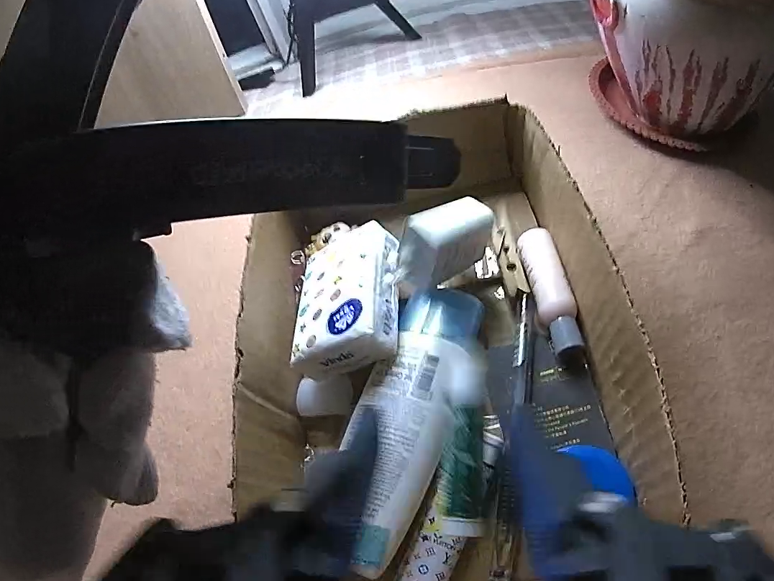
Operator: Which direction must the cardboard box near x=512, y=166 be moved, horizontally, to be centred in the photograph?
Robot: left
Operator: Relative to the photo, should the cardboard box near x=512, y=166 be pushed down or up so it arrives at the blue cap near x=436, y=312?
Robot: down
